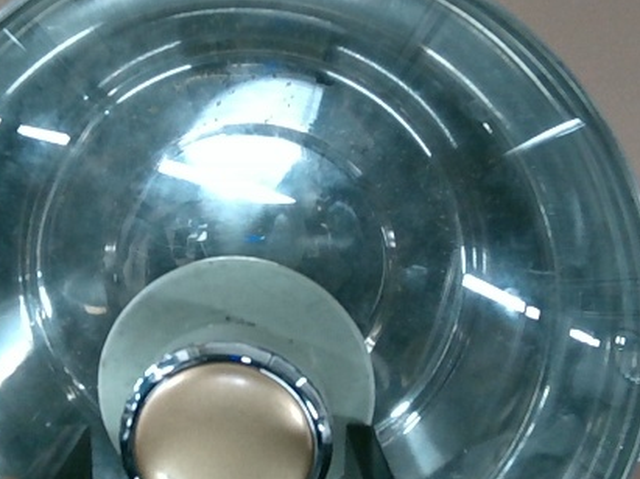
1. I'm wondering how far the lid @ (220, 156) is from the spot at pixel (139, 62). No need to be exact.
41 millimetres
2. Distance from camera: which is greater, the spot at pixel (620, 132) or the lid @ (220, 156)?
the spot at pixel (620, 132)
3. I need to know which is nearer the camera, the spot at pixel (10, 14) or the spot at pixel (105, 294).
the spot at pixel (10, 14)
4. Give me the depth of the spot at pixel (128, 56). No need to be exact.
184 millimetres
